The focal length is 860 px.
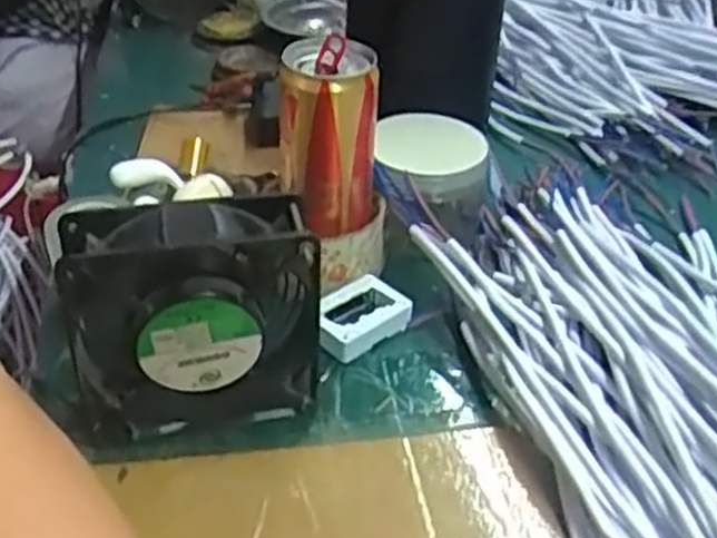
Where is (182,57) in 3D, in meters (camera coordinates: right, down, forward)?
(-0.178, -0.213, 0.849)

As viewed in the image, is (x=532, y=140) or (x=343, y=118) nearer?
(x=343, y=118)

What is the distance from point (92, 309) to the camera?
40.6cm

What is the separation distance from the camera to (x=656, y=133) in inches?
25.94

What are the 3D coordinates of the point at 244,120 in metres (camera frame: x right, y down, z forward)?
(-0.091, -0.118, 0.673)

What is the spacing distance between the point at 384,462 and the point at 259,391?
0.247 feet

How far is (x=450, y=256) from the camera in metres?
0.518

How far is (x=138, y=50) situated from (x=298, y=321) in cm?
54.1

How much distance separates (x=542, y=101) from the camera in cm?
75.4

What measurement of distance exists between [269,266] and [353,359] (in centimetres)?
10.8

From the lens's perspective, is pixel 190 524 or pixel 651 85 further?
pixel 651 85

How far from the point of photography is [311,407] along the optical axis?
18.13 inches

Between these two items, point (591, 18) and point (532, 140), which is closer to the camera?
point (532, 140)

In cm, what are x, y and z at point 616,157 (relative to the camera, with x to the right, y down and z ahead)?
(19.7, -8.5, 65.7)

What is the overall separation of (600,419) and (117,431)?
24.5cm

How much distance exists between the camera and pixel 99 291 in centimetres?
39.5

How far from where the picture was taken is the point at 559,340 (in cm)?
48.4

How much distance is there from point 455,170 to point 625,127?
21.2 centimetres

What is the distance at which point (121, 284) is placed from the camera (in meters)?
0.399

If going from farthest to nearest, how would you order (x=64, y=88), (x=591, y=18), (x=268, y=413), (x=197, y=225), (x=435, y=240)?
(x=64, y=88) → (x=591, y=18) → (x=435, y=240) → (x=268, y=413) → (x=197, y=225)

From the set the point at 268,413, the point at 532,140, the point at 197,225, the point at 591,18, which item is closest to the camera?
the point at 197,225

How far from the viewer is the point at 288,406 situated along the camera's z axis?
0.456 m

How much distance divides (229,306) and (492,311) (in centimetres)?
15.8
